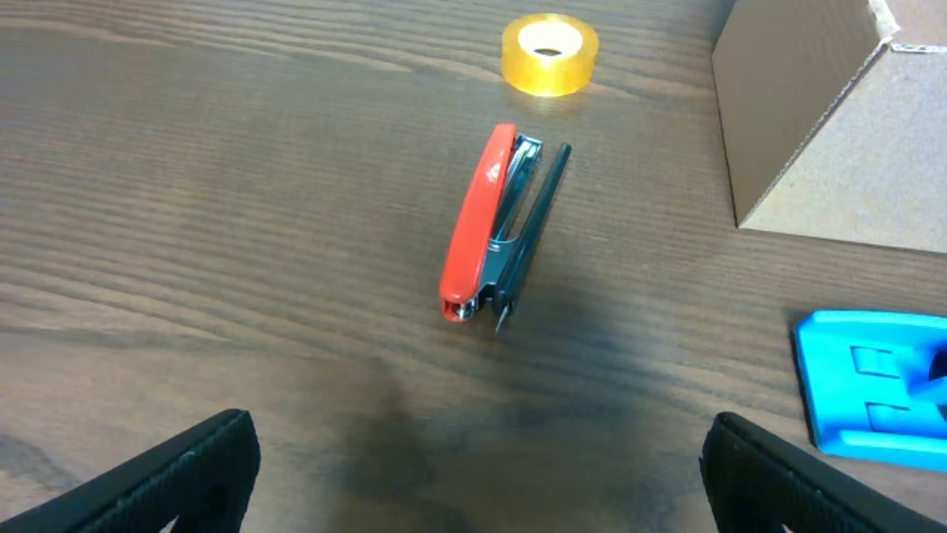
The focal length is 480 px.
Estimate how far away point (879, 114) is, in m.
0.163
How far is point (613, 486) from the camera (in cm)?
17.1
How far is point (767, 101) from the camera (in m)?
0.212
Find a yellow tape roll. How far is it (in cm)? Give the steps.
Location: (551, 42)
Endpoints: (502, 54), (595, 54)
Apparent span = 595 - 502 = 93 px
Real span ~ 5.2 cm
Depth = focal length * real span / apparent span = 480 * 5.2 / 93 = 26.8 cm
